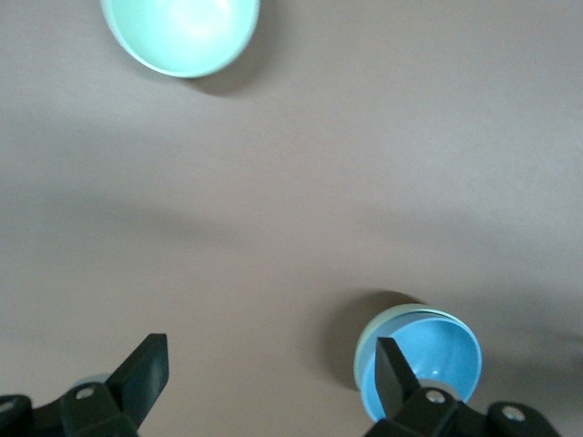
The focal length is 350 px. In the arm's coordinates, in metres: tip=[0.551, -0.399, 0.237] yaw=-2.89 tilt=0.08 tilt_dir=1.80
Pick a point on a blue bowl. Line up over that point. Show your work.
Blue bowl: at (439, 354)
Going straight down, the gripper lands at: (285, 240)
Error right in the picture: about 0.172 m
Error up in the picture: about -0.130 m
Picture right, in the arm's axes = (cos(yaw), sin(yaw)) = (cos(-2.89), sin(-2.89)) = (-0.969, -0.249)
Picture up, in the arm's axes = (-sin(yaw), cos(yaw)) = (0.249, -0.969)
Move = error right * picture right + error up * picture up = 0.172 * (-0.969, -0.249) + (-0.130) * (0.249, -0.969) = (-0.199, 0.083) m
New position = tip + move = (0.551, -0.399) + (-0.199, 0.083) = (0.352, -0.316) m
Length of the move = sqrt((-0.199)^2 + 0.083^2) = 0.216 m
Lined up before moving (within 0.02 m)? 0.216 >= 0.02, so no
